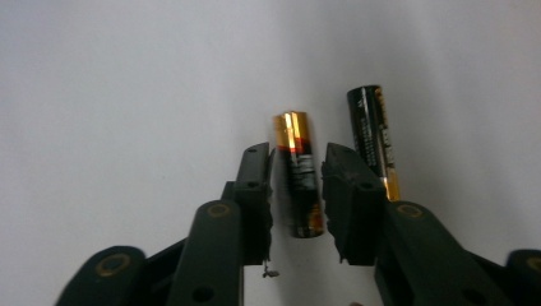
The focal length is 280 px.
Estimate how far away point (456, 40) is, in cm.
12.3
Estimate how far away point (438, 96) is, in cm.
12.2
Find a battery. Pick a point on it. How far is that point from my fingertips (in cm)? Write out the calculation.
Where the fingertips would meet: at (292, 168), depth ≈ 11.2 cm
Battery: at (296, 172), depth ≈ 10.1 cm
Forward = object depth - fingertip depth = 10.1 - 11.2 = -1.1 cm
Right of the fingertips ≈ 0.1 cm
Down from the fingertips ≈ 0.1 cm
Distance = √(forward² + right² + down²) = √((-1.1)² + 0.1² + 0.1²) = 1.1 cm
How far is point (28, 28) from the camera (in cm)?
12.2
